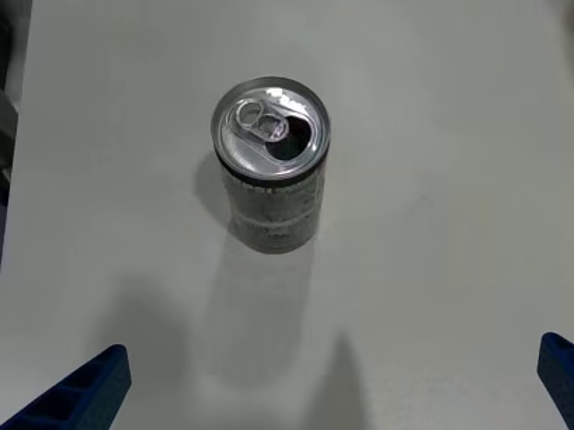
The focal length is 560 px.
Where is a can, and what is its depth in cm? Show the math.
Pixel: (272, 149)
Edges: (223, 176), (327, 152)
Apparent size = √((327 - 223)² + (176 - 152)²) = 107 px
Real size ≈ 4.6 cm
Depth = focal length · real size / apparent size = 560 · 4.6 / 107 = 24.1 cm
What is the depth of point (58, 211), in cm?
31.3
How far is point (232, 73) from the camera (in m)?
0.37
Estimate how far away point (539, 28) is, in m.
0.41
